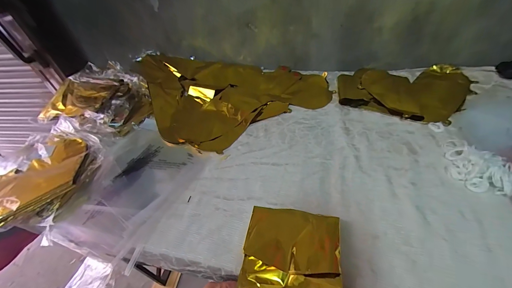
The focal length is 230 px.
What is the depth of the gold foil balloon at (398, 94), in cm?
59.9
